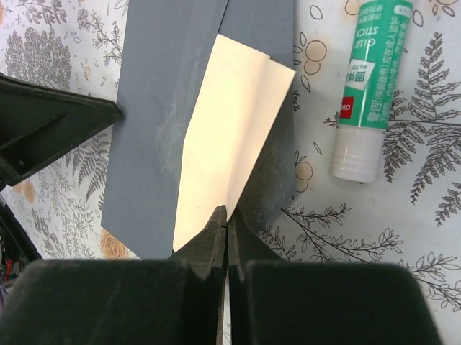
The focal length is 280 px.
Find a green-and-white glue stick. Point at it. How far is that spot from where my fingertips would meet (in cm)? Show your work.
Where the fingertips would meet: at (228, 212), depth ~ 14.9 cm
Green-and-white glue stick: at (383, 19), depth ~ 10.5 cm
Forward = object depth - fingertip depth = 10.5 - 14.9 = -4.4 cm
Right of the fingertips ~ 5.9 cm
Down from the fingertips ~ -7.8 cm
Straight-line distance = sqrt(forward**2 + right**2 + down**2) = sqrt((-4.4)**2 + 5.9**2 + (-7.8)**2) = 10.7 cm
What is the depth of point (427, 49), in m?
0.113
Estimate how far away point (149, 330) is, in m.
0.029
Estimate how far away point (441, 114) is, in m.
0.113
